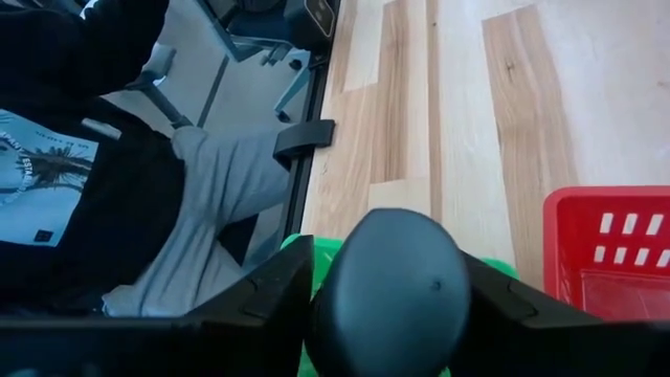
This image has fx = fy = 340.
[request] How far is the spot at (573, 172) to the spot at (170, 167)?
1. 47.8cm
2. 73.3cm
3. 31.3cm
[reply] 2. 73.3cm
[request] How far is the spot at (530, 270) to the spot at (590, 209)?
1. 16.9cm
2. 5.6cm
3. 3.2cm
4. 9.7cm
[reply] 2. 5.6cm
[request] How far is the spot at (251, 275) to the spot at (580, 361)?
1. 3.0cm
2. 6.0cm
3. 1.5cm
[reply] 2. 6.0cm
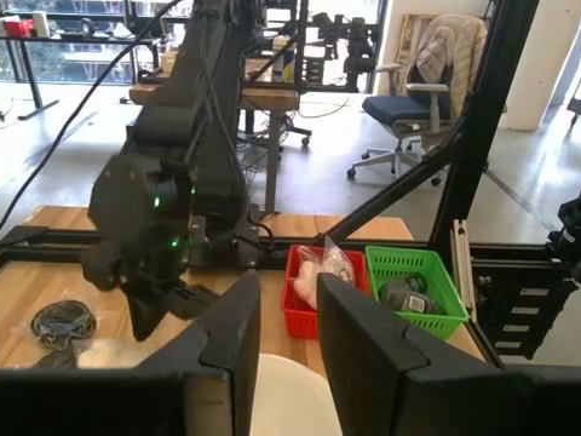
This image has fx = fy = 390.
[request] How far is the spot at (22, 131) to the spot at (534, 302)?
1. 247.7cm
2. 416.1cm
[reply] 2. 416.1cm
[request] How far is the spot at (456, 338) to the spot at (131, 219)?
1. 45.3cm
2. 18.1cm
3. 28.6cm
[reply] 1. 45.3cm
[request] How far is the spot at (431, 30) to the spot at (510, 233)?
1. 147.2cm
2. 72.3cm
[reply] 1. 147.2cm
